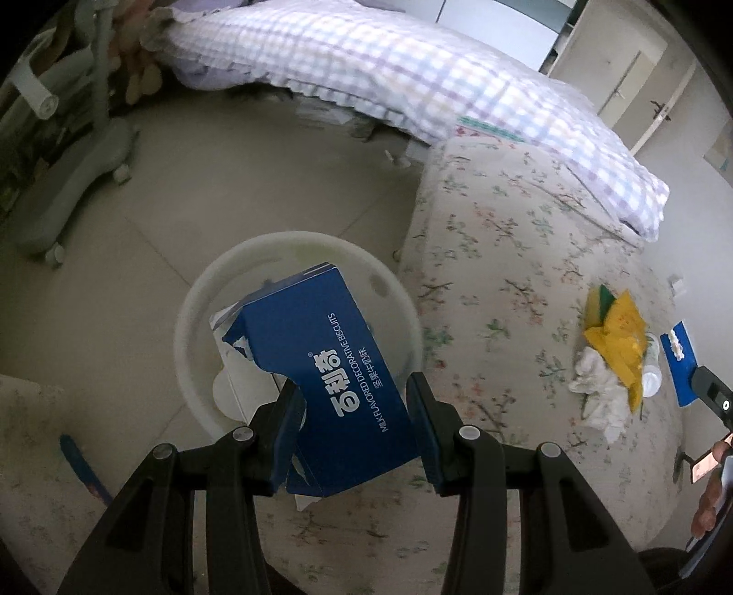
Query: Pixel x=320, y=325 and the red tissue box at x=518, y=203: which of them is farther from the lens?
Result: This image doesn't seem to have a red tissue box in it.
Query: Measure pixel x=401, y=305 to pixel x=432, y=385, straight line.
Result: Roughly 67 mm.
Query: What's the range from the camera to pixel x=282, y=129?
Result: Roughly 733 mm.
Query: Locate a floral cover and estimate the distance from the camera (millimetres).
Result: x=504, y=238, 255 mm
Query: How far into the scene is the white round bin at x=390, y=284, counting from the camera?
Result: Roughly 220 mm.
